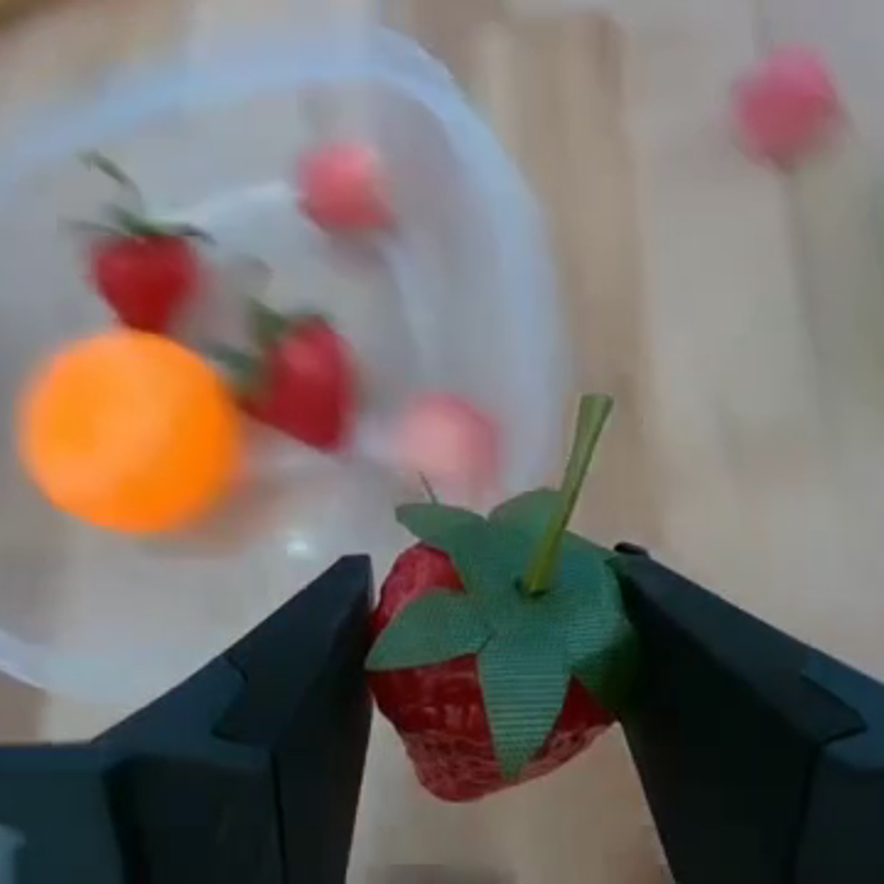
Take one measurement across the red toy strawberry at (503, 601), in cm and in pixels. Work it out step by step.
Actual size: about 2.9 cm
Opposite edges: (373, 615), (620, 589)
Size in the image = sqrt((620 - 373)^2 + (615 - 589)^2) = 248 px
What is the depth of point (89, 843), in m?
0.036
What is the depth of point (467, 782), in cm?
9.2
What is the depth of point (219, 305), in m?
0.255
